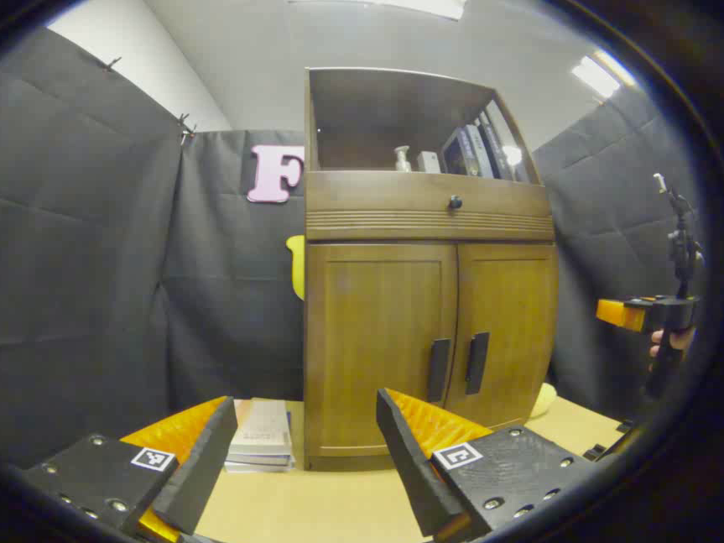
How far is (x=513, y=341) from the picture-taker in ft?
1.762

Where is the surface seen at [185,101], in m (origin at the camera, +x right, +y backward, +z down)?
(-1.187, -1.240, -1.421)

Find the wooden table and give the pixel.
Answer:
[304,513]

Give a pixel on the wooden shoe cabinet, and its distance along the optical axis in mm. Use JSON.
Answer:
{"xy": [429, 311], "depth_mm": 518}

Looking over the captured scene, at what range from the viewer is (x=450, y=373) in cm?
51.6

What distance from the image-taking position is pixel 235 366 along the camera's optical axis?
91.5 cm

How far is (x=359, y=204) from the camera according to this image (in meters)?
0.514

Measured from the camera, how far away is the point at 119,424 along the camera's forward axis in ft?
1.435

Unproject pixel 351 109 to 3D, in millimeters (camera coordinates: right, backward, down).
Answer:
(-2, -773, -634)

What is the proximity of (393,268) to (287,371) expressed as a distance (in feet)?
2.447

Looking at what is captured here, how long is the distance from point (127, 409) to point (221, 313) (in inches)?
22.69

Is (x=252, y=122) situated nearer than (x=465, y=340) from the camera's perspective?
No

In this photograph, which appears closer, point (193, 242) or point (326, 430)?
point (326, 430)

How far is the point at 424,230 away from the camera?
0.522 m

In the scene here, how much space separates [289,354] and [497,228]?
34.79 inches

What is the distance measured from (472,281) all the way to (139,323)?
0.992 meters

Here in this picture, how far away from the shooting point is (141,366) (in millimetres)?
615

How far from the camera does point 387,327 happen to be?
506 mm

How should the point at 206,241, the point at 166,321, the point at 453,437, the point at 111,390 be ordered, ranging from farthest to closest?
the point at 206,241
the point at 166,321
the point at 111,390
the point at 453,437

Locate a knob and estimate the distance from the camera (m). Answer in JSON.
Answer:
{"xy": [455, 203], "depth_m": 0.518}
